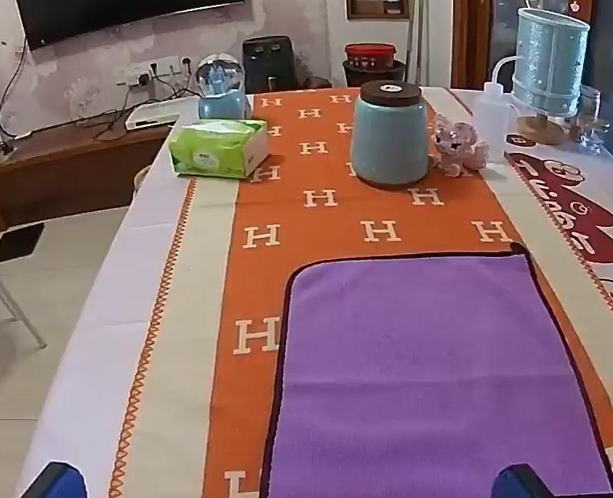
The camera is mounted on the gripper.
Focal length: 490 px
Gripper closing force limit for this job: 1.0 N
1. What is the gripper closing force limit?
1.0 N
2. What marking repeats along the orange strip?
A pale letter H repeats along it.
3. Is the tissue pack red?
No, it's green.
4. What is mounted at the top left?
A dark screen, likely a TV.
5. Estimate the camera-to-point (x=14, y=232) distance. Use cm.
219.7
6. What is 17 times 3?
17 times 3 is 51.
